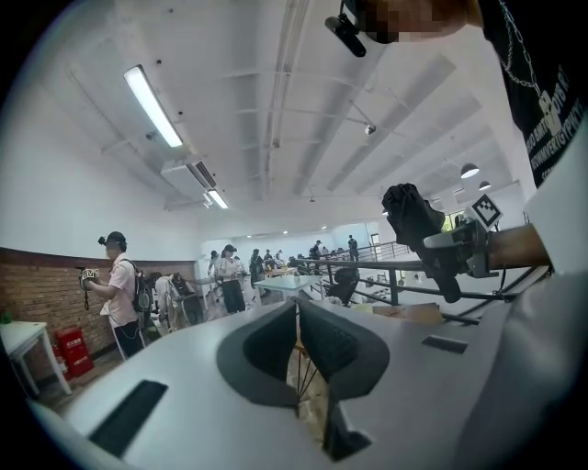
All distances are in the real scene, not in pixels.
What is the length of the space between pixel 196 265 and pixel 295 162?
15.066 ft

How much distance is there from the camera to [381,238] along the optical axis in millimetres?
5654

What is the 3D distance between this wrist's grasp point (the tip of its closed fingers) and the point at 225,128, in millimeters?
2686

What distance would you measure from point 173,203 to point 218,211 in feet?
5.651

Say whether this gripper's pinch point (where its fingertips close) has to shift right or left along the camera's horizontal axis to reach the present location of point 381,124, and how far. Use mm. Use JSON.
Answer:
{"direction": "right", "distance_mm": 1836}

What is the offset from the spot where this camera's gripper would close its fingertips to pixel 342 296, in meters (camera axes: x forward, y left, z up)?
(1.114, -0.444, -0.549)

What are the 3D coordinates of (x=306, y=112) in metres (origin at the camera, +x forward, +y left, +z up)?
(1.429, -0.146, 1.557)

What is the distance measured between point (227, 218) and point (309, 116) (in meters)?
4.077

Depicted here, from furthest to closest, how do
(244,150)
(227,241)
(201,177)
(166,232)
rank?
(227,241) > (166,232) > (244,150) > (201,177)

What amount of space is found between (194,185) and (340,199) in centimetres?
498.7

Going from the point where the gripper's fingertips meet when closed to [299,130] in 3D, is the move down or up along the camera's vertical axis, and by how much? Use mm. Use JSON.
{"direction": "up", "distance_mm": 1996}

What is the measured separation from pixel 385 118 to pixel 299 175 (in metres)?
2.636

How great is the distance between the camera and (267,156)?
2647 mm

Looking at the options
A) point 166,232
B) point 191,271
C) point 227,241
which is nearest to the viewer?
point 166,232

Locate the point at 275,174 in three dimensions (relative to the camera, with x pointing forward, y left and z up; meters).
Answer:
(3.616, 0.543, 1.636)

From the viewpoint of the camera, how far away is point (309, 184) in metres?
4.633

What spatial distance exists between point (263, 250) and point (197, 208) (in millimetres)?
2876

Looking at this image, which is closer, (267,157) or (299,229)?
(267,157)

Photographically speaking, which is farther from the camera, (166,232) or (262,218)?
(262,218)

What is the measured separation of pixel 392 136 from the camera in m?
2.467

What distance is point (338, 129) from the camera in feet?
7.166

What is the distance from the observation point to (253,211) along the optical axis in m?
4.852

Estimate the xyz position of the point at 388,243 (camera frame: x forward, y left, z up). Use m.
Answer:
(5.793, -4.369, -0.445)

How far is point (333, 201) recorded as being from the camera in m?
5.369

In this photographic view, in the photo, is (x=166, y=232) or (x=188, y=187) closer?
(x=188, y=187)

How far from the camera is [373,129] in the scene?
156.1 centimetres

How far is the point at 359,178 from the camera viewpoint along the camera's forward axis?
455.5 centimetres
